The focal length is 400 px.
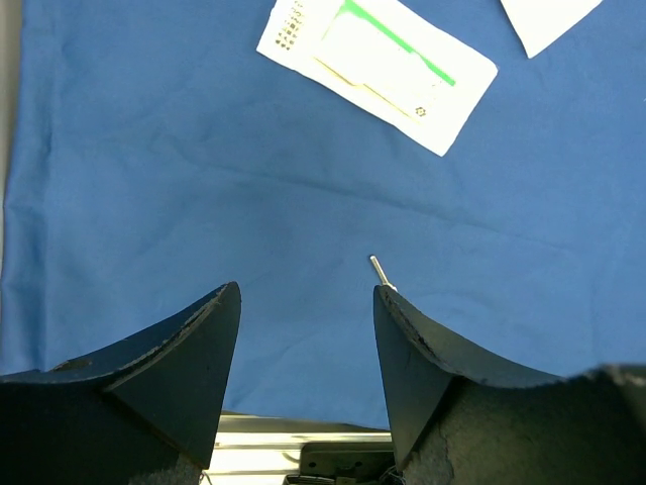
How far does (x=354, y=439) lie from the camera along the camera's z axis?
1.113 ft

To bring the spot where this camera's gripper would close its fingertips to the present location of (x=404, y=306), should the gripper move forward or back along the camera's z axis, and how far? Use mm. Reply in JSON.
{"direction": "back", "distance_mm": 34}

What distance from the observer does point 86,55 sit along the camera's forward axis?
0.216 m

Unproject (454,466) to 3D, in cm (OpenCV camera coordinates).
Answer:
(2.2, 3.7, 6.6)

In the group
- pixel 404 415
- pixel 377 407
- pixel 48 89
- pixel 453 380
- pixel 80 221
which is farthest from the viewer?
pixel 377 407

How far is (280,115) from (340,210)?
0.070m

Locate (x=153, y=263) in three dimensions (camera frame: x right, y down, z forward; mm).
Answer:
(-110, 11, 260)

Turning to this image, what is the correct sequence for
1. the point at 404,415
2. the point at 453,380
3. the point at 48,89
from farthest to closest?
the point at 48,89 → the point at 404,415 → the point at 453,380

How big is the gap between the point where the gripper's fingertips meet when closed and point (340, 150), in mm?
126

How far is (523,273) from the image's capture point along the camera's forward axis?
29.2 centimetres

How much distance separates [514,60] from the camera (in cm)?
23.9

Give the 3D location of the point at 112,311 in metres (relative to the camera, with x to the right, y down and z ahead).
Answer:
(-0.141, 0.044, 0.266)

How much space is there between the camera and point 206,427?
108 millimetres

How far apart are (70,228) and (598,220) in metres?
0.358

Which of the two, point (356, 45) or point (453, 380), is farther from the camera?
point (356, 45)

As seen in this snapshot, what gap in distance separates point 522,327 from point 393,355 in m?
0.241

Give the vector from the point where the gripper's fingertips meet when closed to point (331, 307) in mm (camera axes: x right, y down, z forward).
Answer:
(13, 26, 136)

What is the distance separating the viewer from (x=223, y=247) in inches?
10.29

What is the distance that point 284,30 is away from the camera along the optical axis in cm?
21.9

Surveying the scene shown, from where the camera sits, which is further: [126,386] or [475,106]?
[475,106]

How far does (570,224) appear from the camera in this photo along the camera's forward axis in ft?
0.926

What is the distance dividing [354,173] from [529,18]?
0.135 m

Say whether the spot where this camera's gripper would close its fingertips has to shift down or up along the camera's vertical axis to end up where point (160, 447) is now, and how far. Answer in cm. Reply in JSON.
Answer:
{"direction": "down", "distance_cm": 2.3}

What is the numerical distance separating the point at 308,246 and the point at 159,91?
129mm

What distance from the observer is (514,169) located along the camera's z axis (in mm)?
263

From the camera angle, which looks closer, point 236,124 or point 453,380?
point 453,380

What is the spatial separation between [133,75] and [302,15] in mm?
100
